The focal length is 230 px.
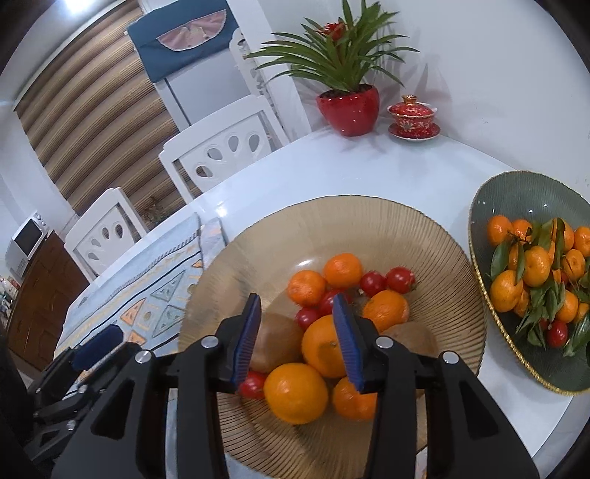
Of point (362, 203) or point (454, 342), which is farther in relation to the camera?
point (362, 203)

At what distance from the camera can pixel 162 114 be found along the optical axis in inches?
50.24

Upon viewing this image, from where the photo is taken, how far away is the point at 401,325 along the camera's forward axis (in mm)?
148

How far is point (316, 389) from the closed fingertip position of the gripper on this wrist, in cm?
7.6

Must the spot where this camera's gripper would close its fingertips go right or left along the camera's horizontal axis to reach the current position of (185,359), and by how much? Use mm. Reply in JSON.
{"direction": "left", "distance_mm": 39}

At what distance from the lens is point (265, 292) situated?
0.271 meters

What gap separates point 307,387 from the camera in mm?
144

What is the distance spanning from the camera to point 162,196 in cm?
163.0

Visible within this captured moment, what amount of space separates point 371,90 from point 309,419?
1.915 ft

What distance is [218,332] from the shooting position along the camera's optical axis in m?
0.086

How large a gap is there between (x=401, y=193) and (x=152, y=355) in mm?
368

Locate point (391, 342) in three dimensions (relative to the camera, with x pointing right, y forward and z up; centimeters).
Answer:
(3.6, 7.4, -3.7)

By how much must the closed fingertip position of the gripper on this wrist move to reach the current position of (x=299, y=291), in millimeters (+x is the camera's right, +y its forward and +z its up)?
(4, 101, -13)

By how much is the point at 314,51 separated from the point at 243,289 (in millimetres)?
483

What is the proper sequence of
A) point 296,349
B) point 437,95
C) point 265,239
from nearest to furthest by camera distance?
point 296,349 < point 265,239 < point 437,95

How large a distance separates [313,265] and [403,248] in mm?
108

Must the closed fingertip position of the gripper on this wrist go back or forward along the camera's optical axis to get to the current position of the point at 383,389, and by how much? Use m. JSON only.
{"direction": "back", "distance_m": 0.076}

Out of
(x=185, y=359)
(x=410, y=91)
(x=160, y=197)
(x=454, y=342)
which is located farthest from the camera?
(x=160, y=197)

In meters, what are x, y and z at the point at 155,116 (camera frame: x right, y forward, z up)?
(-1.037, 1.262, 0.944)

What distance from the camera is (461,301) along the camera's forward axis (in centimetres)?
14.5

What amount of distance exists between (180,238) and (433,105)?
0.639 metres

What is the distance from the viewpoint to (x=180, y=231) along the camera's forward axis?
464 mm

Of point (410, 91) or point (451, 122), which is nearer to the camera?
point (451, 122)

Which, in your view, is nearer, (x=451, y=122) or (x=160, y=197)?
(x=451, y=122)

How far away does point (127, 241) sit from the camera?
0.639 metres

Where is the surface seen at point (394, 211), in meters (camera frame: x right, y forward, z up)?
(0.101, 0.217, 0.032)

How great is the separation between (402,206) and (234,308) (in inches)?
8.60
